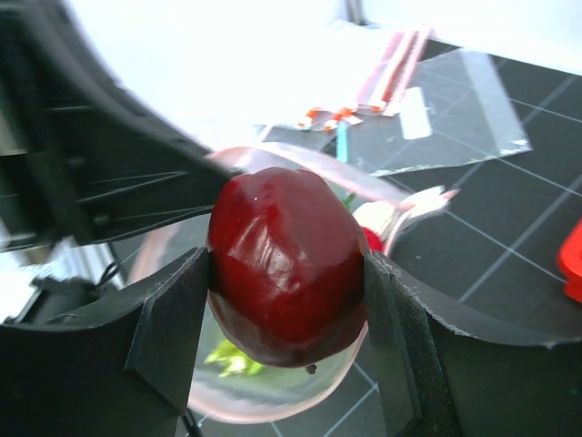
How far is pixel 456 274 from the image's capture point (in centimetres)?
40.4

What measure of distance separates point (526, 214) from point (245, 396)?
0.398 meters

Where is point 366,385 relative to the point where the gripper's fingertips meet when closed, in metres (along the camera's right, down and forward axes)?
(0.081, 0.157, 0.220)

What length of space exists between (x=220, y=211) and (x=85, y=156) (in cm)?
6.2

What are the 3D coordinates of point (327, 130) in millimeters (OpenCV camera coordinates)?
(61, -149, 609)

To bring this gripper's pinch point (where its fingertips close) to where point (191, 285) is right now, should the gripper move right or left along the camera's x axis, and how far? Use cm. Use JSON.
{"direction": "left", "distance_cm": 3.1}

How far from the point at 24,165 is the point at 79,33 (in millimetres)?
62

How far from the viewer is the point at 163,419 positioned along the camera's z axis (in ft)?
0.310

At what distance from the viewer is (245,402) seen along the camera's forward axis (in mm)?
169

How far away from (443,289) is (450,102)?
0.316 m

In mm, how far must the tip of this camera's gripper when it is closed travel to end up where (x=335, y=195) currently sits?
35

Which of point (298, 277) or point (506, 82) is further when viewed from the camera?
point (506, 82)

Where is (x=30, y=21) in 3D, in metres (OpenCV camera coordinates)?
(-0.087, -0.066, 0.118)

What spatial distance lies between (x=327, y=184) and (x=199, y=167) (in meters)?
0.063

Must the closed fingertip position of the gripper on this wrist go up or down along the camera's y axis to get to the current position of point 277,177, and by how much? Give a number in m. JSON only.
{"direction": "up", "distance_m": 0.034}

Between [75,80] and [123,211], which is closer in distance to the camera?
[75,80]

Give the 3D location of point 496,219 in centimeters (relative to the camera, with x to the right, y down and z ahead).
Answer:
(24.6, 0.2, 42.5)

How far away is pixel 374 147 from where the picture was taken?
556 mm

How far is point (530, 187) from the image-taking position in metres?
0.434

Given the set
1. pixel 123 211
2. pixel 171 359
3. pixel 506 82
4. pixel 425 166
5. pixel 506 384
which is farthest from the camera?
pixel 506 82

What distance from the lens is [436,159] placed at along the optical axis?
50.4 cm

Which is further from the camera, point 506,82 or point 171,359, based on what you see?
point 506,82

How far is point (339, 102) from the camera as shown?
2.074 feet

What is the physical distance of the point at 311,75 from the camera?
70.3 cm

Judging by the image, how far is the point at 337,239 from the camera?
137mm

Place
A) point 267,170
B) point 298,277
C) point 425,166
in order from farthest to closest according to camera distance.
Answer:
point 425,166 → point 267,170 → point 298,277

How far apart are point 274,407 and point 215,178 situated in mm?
113
